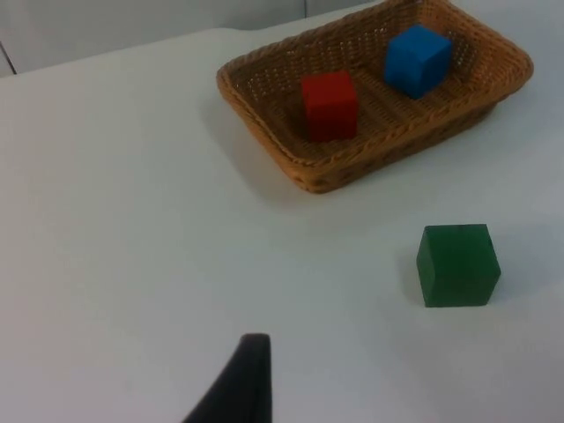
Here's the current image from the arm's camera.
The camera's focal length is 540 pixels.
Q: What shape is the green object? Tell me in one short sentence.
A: The green object is a cube.
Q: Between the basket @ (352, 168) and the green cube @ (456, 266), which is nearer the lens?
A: The green cube
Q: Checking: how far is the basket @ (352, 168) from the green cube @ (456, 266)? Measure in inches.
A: 5.7 inches
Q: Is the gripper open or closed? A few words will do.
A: Can't tell from this view
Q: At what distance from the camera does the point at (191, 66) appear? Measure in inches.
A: 26.9 inches
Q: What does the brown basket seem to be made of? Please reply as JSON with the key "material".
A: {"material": "woven wicker"}
